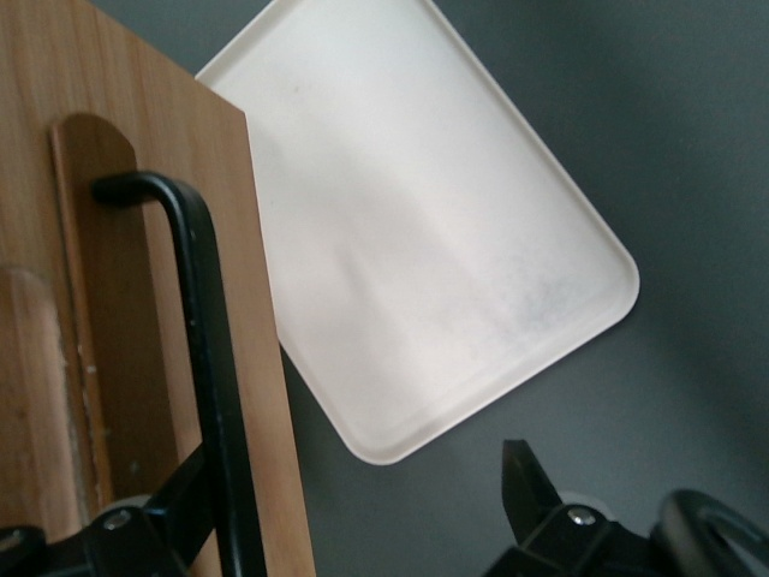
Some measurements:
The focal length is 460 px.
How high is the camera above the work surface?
Approximately 37.8 centimetres.
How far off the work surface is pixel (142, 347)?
Approximately 25.3 centimetres.
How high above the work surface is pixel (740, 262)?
Approximately 0.0 centimetres.
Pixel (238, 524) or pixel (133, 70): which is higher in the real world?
Pixel (238, 524).
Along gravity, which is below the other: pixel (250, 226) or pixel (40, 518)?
Pixel (250, 226).
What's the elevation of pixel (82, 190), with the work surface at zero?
Approximately 26.5 centimetres.
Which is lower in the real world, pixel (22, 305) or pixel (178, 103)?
Pixel (178, 103).
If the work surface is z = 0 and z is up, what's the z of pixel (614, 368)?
Approximately 0.0 centimetres.
